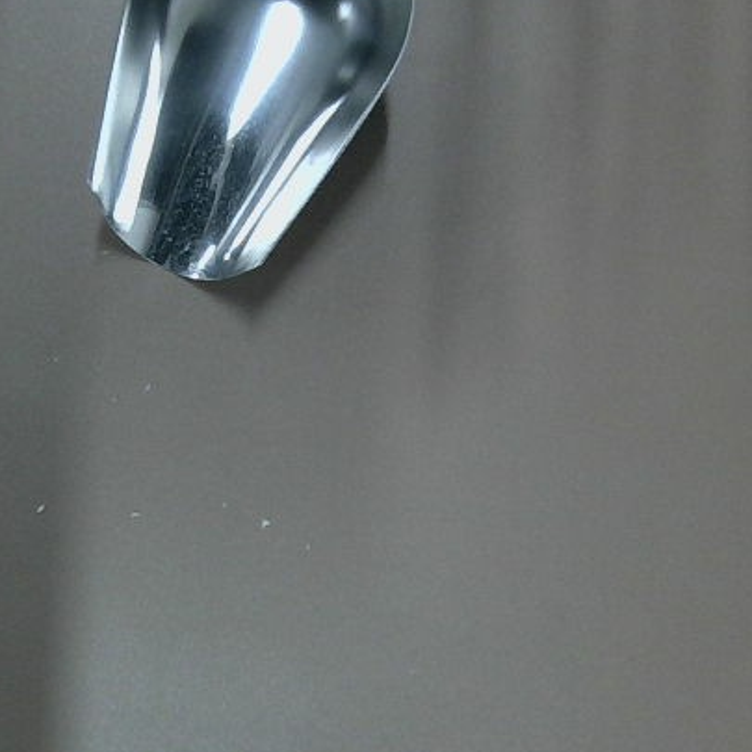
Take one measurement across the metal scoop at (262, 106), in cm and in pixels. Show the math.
Real size ≈ 9.0 cm
Endpoints: (113, 77), (359, 125)
Size in pixels = √((359 - 113)² + (125 - 77)²) = 251 px
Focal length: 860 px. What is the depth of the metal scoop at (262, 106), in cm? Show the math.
Depth = focal length × real size / size in pixels = 860 × 9.0 / 251 = 30.8 cm
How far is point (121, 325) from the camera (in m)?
0.327
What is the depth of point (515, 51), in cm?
34.1
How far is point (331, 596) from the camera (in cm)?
33.2
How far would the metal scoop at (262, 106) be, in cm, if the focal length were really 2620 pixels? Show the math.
Depth = focal length × real size / size in pixels = 2620 × 9.0 / 251 = 93.9 cm
